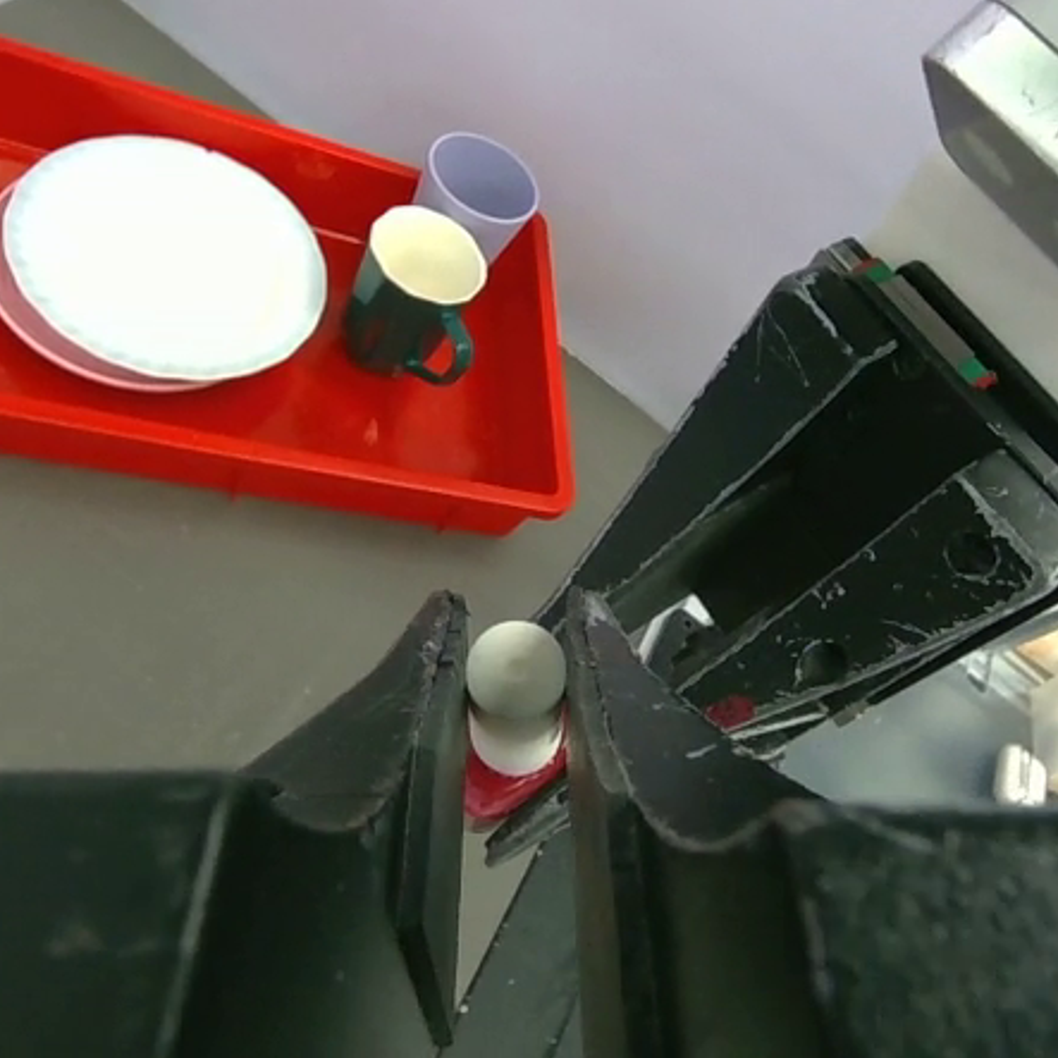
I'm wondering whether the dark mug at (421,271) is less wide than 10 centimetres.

Yes.

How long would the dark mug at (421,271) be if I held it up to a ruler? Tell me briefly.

Approximately 12.0 centimetres.

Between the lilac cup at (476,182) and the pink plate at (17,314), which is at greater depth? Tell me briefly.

My answer is the lilac cup.

